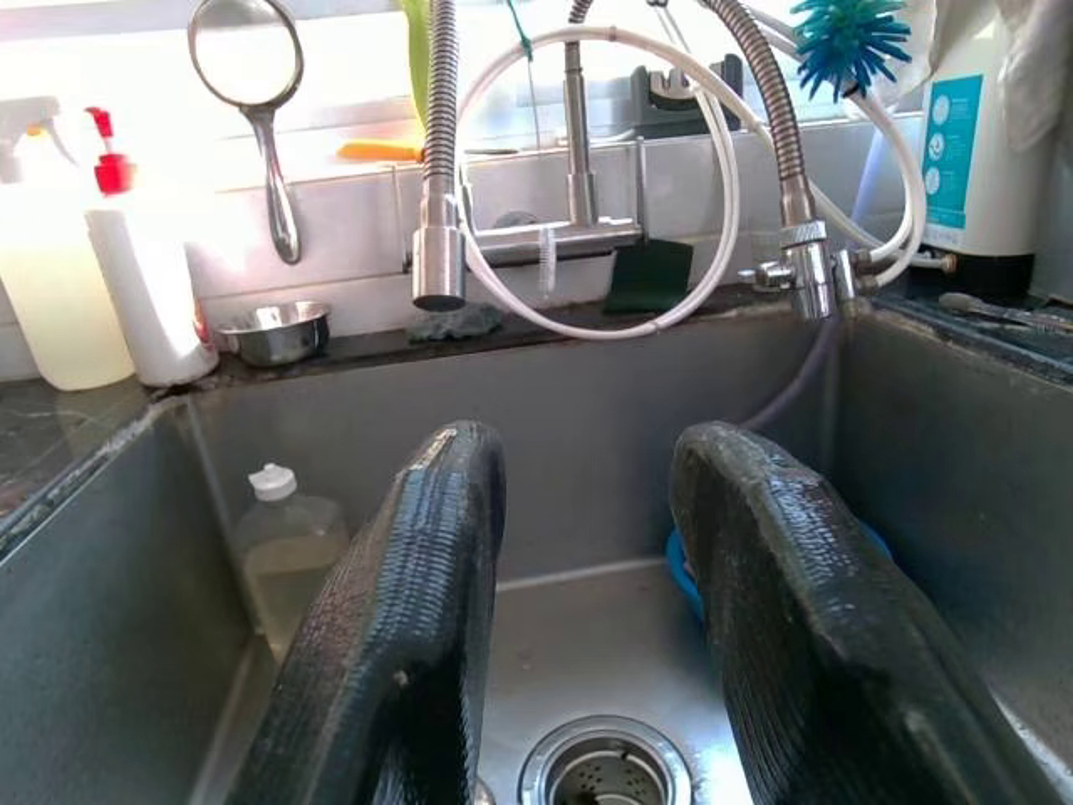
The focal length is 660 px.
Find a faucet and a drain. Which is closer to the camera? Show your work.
Faucet: pixel (802, 269), depth ≈ 35.9 cm
Drain: pixel (601, 758), depth ≈ 43.6 cm
Depths: 35.9 < 43.6
Closer: faucet
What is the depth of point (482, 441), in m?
0.090
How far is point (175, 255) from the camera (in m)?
0.479
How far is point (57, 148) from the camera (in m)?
0.458
